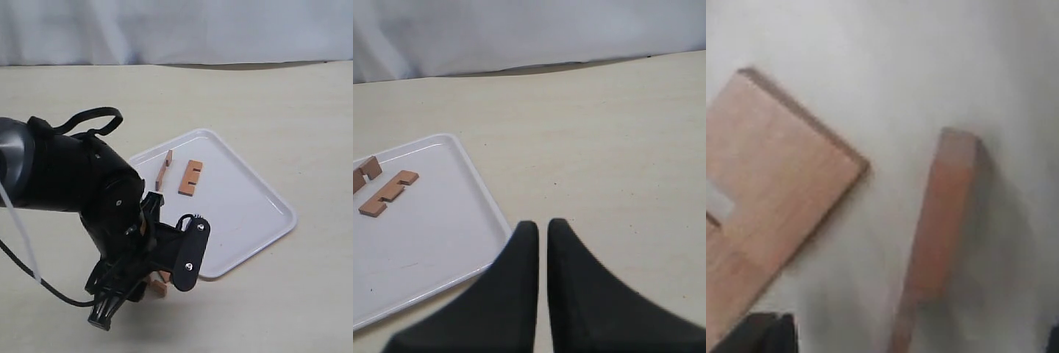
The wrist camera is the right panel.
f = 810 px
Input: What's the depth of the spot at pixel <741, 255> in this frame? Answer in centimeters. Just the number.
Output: 13.7
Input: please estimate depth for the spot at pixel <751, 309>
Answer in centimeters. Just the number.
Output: 14.1
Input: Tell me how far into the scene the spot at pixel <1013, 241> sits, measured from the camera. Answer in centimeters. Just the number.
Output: 13.1
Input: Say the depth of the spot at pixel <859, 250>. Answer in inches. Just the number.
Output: 5.3
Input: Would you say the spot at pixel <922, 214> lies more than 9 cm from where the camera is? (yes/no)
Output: yes
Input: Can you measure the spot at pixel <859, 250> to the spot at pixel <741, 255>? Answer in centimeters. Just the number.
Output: 2.0
